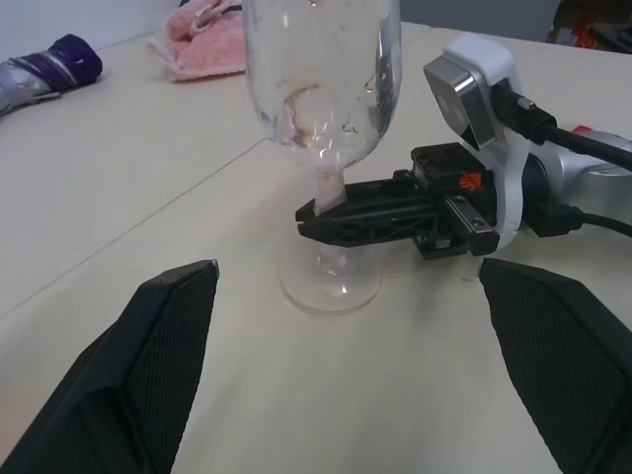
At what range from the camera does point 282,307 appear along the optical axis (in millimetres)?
239

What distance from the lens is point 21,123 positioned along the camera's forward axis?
43.4 cm

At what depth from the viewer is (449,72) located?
0.551ft

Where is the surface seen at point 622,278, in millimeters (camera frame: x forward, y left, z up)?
(247, -198, -25)

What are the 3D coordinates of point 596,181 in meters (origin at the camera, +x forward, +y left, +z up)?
(0.201, -0.148, 0.031)

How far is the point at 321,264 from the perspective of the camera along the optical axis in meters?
0.258

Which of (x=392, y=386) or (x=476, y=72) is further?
(x=392, y=386)

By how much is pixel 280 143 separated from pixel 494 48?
0.321 feet

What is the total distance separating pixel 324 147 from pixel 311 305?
109mm

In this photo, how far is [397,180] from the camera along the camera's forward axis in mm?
213

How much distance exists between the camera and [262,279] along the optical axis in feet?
0.836

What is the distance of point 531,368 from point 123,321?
80 millimetres

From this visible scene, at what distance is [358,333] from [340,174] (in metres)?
0.094

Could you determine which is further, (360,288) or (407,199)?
(360,288)

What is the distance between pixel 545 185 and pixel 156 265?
24.5 cm

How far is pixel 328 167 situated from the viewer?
0.171 meters

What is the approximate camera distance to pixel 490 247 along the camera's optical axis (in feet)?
0.595

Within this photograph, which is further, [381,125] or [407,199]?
[407,199]

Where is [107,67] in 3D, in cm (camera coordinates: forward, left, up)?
(55.2, 29.5, 24.6)

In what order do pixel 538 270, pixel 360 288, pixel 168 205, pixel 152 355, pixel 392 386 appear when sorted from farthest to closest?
pixel 168 205 → pixel 360 288 → pixel 392 386 → pixel 538 270 → pixel 152 355

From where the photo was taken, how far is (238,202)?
0.315 meters

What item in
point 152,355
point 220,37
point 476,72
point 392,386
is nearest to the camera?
point 152,355

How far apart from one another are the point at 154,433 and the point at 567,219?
0.210m
